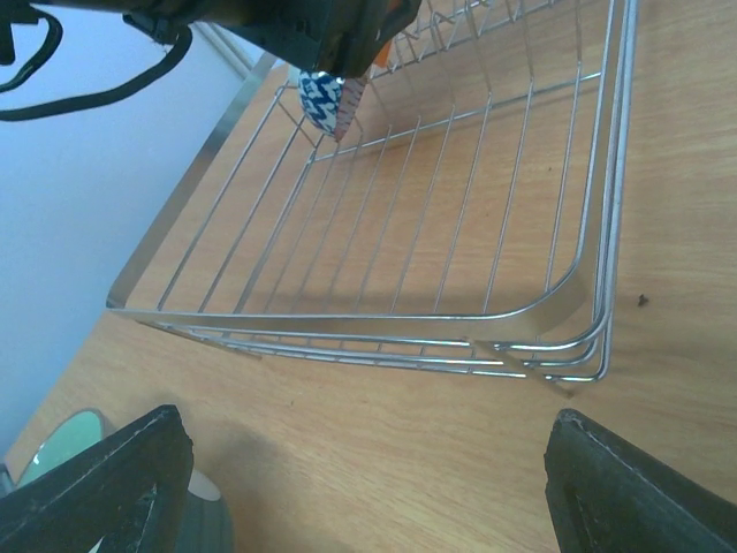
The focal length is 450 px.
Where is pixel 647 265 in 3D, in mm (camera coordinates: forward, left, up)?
(218, -137, 4)

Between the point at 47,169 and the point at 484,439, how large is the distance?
0.677 meters

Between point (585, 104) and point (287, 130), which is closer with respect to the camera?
point (585, 104)

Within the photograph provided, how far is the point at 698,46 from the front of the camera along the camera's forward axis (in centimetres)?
27.1

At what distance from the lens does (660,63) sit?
0.922 ft

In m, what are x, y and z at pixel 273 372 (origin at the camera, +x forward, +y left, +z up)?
(0.341, 0.069, -0.075)

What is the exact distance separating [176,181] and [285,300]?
47.0cm

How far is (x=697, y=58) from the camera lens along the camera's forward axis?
0.266 meters

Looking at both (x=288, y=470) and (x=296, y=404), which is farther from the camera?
(x=296, y=404)

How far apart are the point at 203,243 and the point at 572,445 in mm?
531

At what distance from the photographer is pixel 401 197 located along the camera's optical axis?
1.200 feet

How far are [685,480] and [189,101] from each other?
2.733 feet

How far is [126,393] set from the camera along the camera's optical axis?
0.462 m

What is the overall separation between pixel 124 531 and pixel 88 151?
28.21 inches

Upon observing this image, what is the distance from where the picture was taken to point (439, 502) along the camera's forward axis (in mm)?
216

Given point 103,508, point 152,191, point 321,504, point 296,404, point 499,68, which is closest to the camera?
point 103,508

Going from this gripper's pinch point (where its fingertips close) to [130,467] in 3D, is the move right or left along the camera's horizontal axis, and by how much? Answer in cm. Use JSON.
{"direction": "left", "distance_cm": 3.8}

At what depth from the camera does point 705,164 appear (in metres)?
0.228

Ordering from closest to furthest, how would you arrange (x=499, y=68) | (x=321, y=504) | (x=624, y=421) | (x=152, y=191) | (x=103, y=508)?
(x=103, y=508) → (x=624, y=421) → (x=321, y=504) → (x=499, y=68) → (x=152, y=191)

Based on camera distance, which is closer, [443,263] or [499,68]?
[443,263]

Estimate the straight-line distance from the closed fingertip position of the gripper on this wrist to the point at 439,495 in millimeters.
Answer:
147

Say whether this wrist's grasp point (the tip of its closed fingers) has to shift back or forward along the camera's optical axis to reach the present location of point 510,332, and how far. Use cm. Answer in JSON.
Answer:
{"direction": "forward", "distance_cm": 3.8}

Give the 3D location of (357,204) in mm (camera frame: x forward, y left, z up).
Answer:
(397, 7, 60)

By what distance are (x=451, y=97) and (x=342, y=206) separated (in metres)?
0.137

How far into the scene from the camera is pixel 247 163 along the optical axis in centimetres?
61.6

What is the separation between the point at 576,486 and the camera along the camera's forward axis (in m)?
0.081

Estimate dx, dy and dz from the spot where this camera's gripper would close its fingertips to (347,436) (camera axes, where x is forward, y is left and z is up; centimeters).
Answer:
(17.4, 1.1, -6.3)
